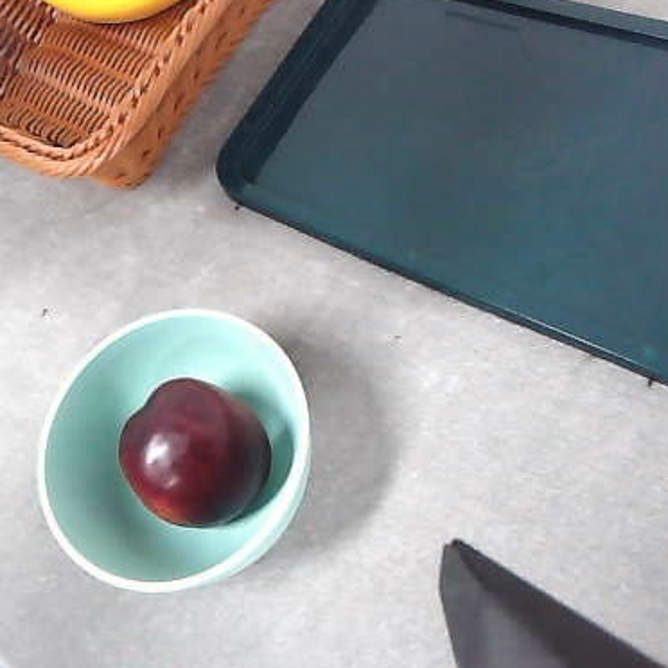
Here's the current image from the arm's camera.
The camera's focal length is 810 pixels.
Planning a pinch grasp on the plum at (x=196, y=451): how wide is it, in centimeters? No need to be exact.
7 cm
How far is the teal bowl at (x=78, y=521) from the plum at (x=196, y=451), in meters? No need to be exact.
0.06 m
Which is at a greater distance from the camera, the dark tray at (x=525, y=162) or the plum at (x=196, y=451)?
the dark tray
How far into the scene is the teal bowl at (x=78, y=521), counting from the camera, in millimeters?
343 mm
